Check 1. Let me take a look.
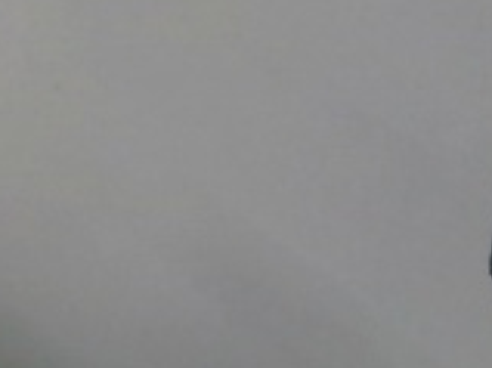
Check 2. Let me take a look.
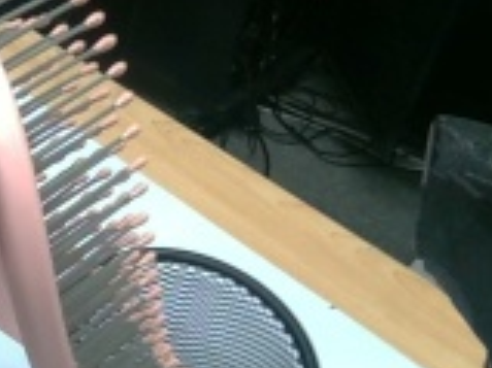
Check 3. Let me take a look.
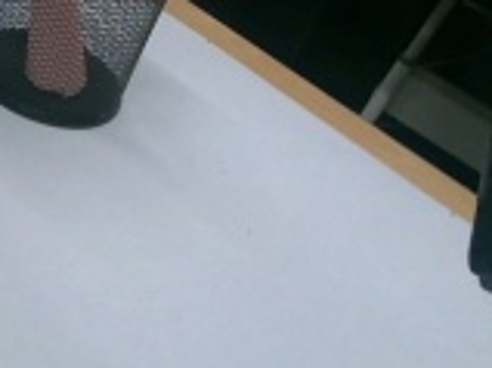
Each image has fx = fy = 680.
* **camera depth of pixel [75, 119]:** 32.0 centimetres
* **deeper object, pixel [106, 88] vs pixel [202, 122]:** pixel [202, 122]
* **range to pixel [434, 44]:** 173.4 centimetres
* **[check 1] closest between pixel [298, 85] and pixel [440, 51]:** pixel [298, 85]
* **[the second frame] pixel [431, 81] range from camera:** 160.8 centimetres
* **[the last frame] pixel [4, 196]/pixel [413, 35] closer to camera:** pixel [4, 196]
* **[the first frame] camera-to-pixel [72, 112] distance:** 18.0 centimetres
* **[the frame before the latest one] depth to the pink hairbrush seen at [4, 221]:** 8.7 centimetres
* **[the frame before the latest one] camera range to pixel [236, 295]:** 25.4 centimetres
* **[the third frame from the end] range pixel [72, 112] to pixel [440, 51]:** 15.9 centimetres
